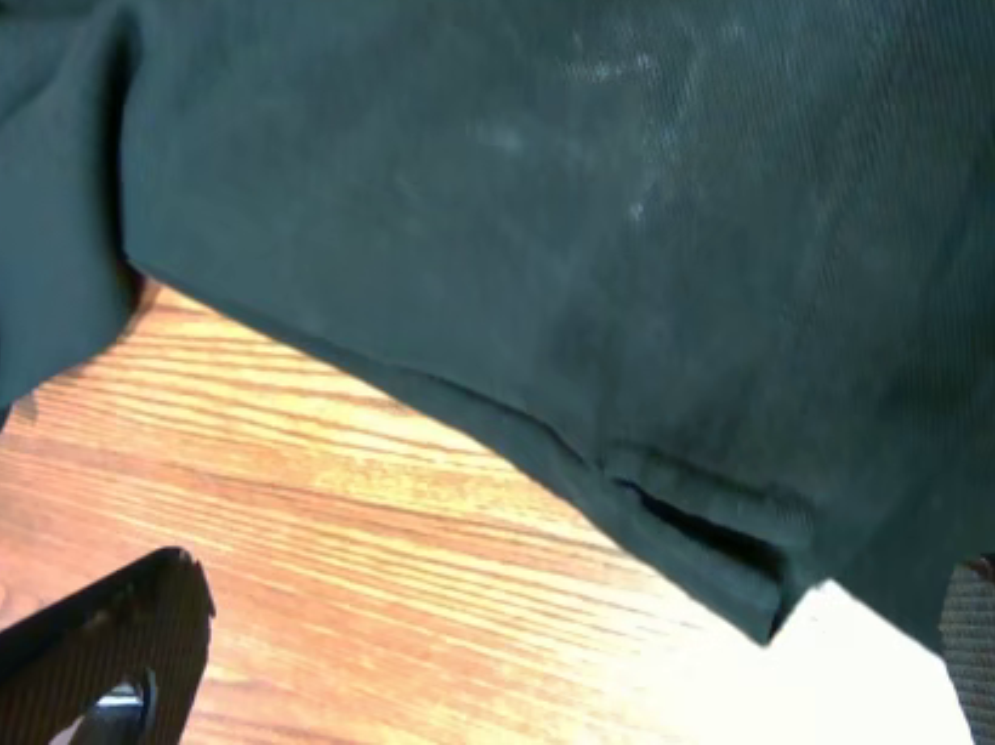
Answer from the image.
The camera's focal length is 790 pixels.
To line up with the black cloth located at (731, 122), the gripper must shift right.
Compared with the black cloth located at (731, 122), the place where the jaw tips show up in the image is lower.
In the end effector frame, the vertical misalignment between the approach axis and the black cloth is 4.4 centimetres up.
